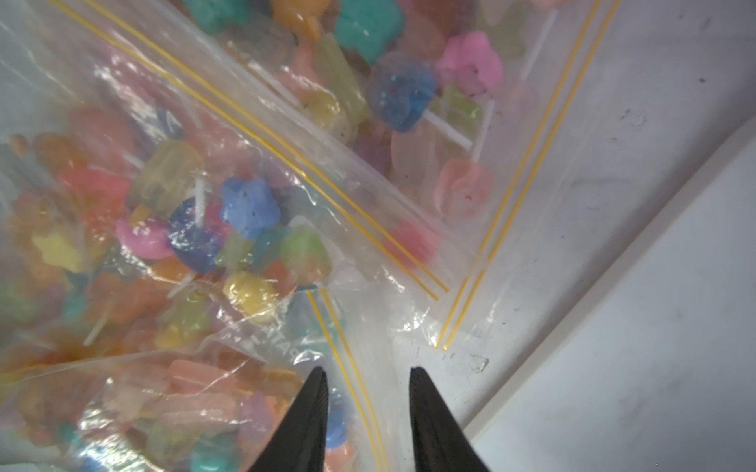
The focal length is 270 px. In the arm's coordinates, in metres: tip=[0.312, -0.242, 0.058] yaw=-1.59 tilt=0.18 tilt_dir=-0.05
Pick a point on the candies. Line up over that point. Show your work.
Candies: at (249, 207)
Spot straight below the gripper: (372, 331)
Offset right in the picture ≈ -0.046 m
Offset up in the picture ≈ 0.056 m
Picture right, in the arm's axes = (cos(yaw), sin(yaw)) = (cos(-1.59), sin(-1.59)) = (-0.019, -1.000)
Picture up, in the arm's axes = (-sin(yaw), cos(yaw)) = (1.000, -0.019)
Move = offset right × picture right + offset up × picture up = -0.046 × (-0.019, -1.000) + 0.056 × (1.000, -0.019) = (0.057, 0.045) m
New position = tip + move = (0.312, -0.242) + (0.057, 0.045) = (0.369, -0.197) m
Length of the move = √(0.057² + 0.045²) = 0.073 m
Lined up before moving (within 0.02 m)? 0.073 ≥ 0.02, so no
